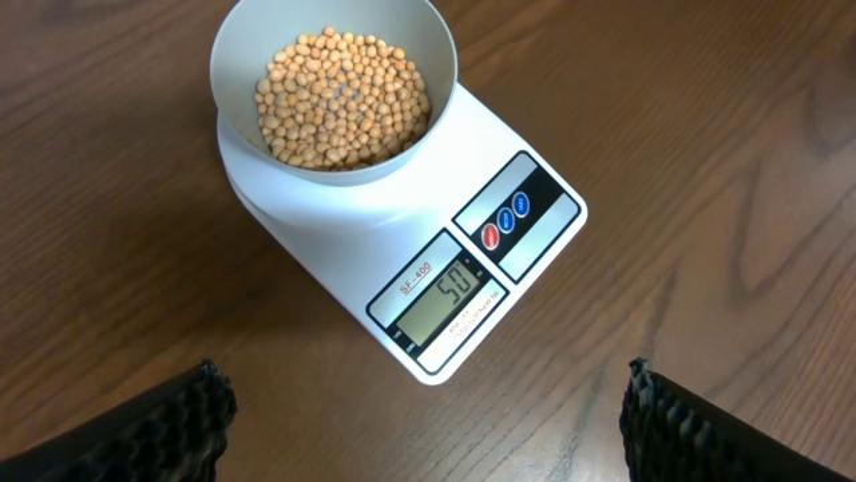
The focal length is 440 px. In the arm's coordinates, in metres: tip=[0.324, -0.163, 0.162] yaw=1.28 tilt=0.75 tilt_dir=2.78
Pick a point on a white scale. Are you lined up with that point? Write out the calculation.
White scale: pixel (430, 243)
Going straight down, the gripper lands at: (409, 381)
Offset right in the image ≈ 0.009 m
Offset up in the image ≈ 0.079 m
Image right, in the arm's axes = (cos(yaw), sin(yaw)) = (cos(1.28), sin(1.28)) = (0.287, 0.958)
Image up, in the arm's axes = (-sin(yaw), cos(yaw)) = (-0.958, 0.287)
Move = offset right × image right + offset up × image up = 0.009 × (0.287, 0.958) + 0.079 × (-0.958, 0.287) = (-0.073, 0.031) m
New position = tip + move = (0.324, -0.163) + (-0.073, 0.031) = (0.251, -0.132) m
Length of the move = √((-0.073)² + 0.031²) = 0.079 m
Lined up (within 0.02 m)? 0.079 ≥ 0.02, so no
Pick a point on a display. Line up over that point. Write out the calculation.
Display: pixel (456, 283)
Going straight down, the gripper lands at: (409, 381)
Offset right in the image ≈ 0.025 m
Offset up in the image ≈ 0.056 m
Image right, in the arm's axes = (cos(yaw), sin(yaw)) = (cos(1.28), sin(1.28)) = (0.287, 0.958)
Image up, in the arm's axes = (-sin(yaw), cos(yaw)) = (-0.958, 0.287)
Move = offset right × image right + offset up × image up = 0.025 × (0.287, 0.958) + 0.056 × (-0.958, 0.287) = (-0.046, 0.040) m
New position = tip + move = (0.324, -0.163) + (-0.046, 0.040) = (0.278, -0.123) m
Length of the move = √((-0.046)² + 0.040²) = 0.061 m
Lined up before moving (within 0.02 m)? 0.061 ≥ 0.02, so no
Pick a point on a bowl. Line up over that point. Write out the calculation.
Bowl: pixel (262, 26)
Going straight down, the gripper lands at: (409, 381)
Offset right in the image ≈ -0.085 m
Offset up in the image ≈ 0.179 m
Image right, in the arm's axes = (cos(yaw), sin(yaw)) = (cos(1.28), sin(1.28)) = (0.287, 0.958)
Image up, in the arm's axes = (-sin(yaw), cos(yaw)) = (-0.958, 0.287)
Move = offset right × image right + offset up × image up = -0.085 × (0.287, 0.958) + 0.179 × (-0.958, 0.287) = (-0.196, -0.030) m
New position = tip + move = (0.324, -0.163) + (-0.196, -0.030) = (0.128, -0.193) m
Length of the move = √((-0.196)² + (-0.030)²) = 0.198 m
Lined up before moving (within 0.02 m)? 0.198 ≥ 0.02, so no
